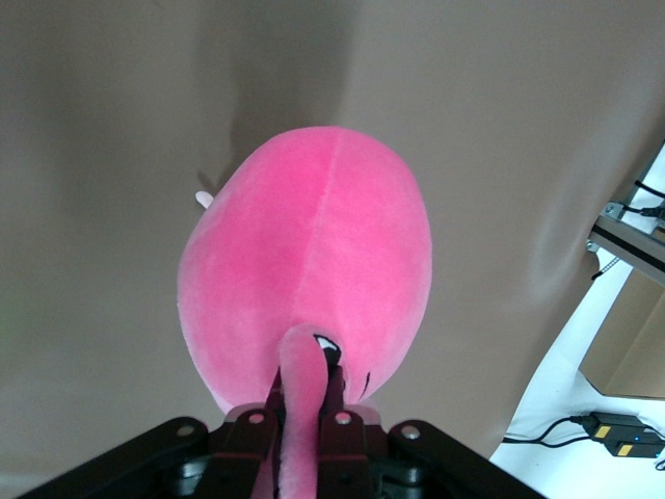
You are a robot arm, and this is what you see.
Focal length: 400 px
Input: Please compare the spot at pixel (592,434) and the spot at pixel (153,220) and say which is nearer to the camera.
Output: the spot at pixel (153,220)
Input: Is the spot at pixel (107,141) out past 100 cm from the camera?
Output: no
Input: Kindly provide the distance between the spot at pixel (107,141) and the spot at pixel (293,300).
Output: 47.0 cm
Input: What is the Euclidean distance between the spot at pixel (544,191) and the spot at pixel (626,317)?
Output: 28.9 cm
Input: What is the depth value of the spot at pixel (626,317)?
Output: 67.3 cm
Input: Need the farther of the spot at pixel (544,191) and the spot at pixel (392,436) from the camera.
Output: the spot at pixel (544,191)
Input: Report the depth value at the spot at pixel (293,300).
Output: 15.4 cm
